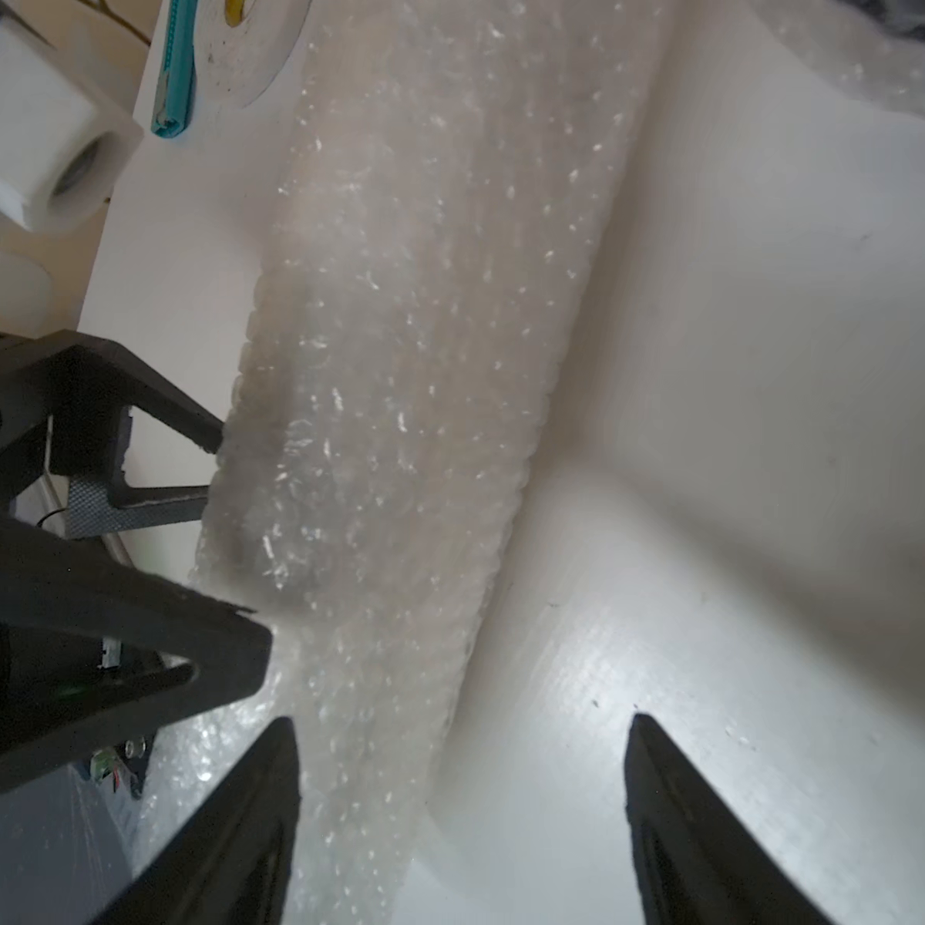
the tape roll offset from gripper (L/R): 5.0 in to the left
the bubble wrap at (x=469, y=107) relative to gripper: 0.1 in to the right, 4.0 in up, 3.0 in forward
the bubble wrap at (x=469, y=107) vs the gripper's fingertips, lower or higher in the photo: higher
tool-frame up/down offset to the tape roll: 6.0 in up
